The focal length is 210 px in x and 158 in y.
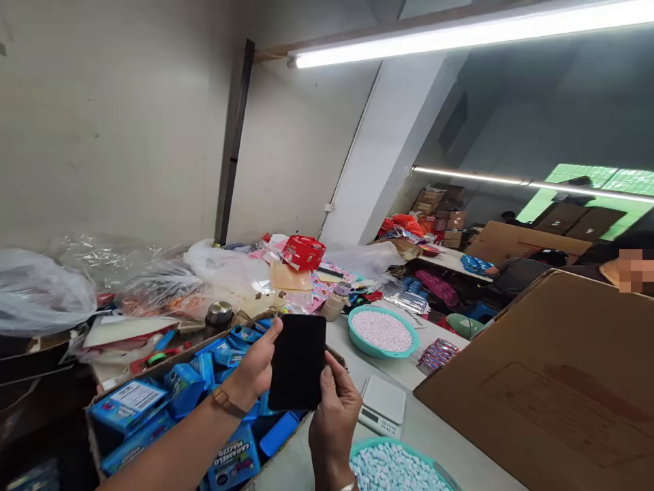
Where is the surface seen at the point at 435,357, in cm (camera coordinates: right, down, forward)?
(45.2, 62.4, 92.8)

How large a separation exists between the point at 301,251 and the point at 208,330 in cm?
62.2

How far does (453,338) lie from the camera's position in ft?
3.80

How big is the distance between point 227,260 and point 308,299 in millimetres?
459

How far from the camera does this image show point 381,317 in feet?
3.50

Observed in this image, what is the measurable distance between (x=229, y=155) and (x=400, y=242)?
6.176 ft

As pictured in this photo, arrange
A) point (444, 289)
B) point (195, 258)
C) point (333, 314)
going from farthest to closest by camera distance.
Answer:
1. point (444, 289)
2. point (333, 314)
3. point (195, 258)

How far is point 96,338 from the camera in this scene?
592 millimetres

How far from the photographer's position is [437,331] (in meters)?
1.18

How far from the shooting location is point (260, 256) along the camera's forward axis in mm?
1213

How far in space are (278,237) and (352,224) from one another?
71.7 centimetres

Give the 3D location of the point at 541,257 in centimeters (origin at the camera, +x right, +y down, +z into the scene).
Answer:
(200.6, 14.6, 213.8)

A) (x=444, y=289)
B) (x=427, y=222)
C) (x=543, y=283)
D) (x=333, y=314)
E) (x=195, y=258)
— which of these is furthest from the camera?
(x=427, y=222)

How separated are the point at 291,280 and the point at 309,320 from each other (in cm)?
74.1

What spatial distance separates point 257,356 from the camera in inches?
11.67

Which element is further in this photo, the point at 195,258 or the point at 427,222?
the point at 427,222

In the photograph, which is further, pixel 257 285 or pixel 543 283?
pixel 257 285

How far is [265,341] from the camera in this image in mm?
313

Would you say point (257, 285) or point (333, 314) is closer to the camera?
point (257, 285)

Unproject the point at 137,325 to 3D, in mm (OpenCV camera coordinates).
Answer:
(-626, 350, 660)

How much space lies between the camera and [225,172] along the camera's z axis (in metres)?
0.96

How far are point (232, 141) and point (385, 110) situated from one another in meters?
1.15

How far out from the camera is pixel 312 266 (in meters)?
1.20
